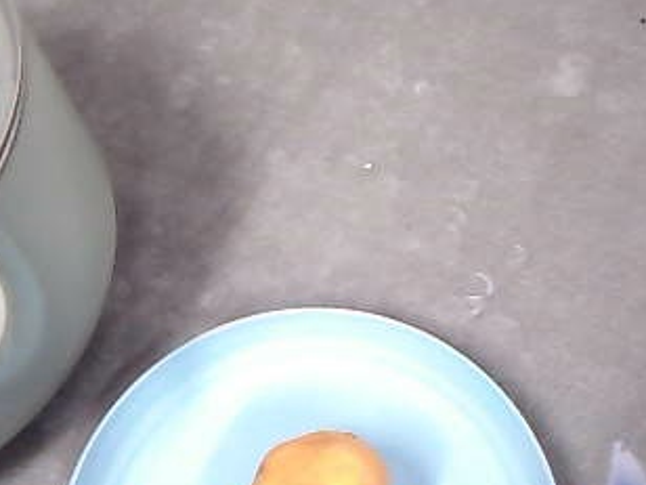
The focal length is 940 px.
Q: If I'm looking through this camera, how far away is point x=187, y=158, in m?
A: 0.493 m
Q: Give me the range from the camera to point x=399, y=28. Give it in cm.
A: 52.5 cm
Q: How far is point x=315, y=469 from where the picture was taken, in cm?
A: 34.3 cm
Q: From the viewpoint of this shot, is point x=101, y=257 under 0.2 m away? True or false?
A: false
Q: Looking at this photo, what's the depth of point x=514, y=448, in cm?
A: 38.3 cm
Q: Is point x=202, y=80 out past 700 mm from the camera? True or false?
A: false
